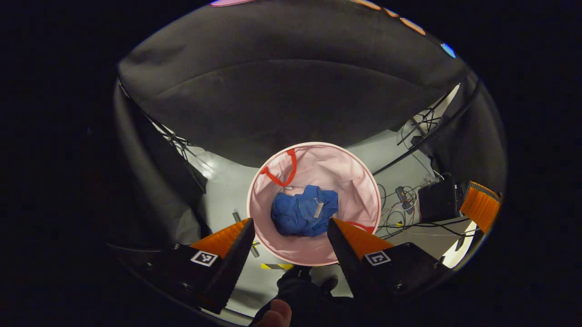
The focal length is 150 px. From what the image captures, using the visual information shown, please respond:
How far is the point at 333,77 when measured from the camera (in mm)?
375

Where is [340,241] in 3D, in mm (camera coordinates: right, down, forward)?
(45, 78, 111)

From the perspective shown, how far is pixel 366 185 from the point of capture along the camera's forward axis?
0.396 m

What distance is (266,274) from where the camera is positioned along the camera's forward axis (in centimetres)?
59.6

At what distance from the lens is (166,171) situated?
0.466m

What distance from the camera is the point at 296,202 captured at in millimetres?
641

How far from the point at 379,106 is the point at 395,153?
659mm

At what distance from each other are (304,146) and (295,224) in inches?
15.75

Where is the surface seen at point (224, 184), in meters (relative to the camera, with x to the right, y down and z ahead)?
(-0.419, 0.128, 0.843)

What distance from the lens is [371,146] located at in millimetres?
975

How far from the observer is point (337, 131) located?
668 millimetres

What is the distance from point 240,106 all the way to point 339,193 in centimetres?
57.5

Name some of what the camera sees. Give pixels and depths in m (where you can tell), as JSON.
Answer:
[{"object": "blue garment", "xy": [303, 215], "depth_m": 0.611}, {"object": "black box", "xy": [437, 200]}, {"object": "pink hamper", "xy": [363, 182], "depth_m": 0.407}, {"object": "pale grey floor", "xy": [223, 200], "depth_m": 0.798}]

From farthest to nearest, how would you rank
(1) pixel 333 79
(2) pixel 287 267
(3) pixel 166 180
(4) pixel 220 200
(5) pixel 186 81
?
(4) pixel 220 200
(2) pixel 287 267
(3) pixel 166 180
(1) pixel 333 79
(5) pixel 186 81

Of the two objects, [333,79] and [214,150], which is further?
[214,150]

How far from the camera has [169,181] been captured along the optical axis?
476mm

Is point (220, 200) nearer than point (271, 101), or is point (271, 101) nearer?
point (271, 101)

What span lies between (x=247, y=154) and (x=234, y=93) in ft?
1.352
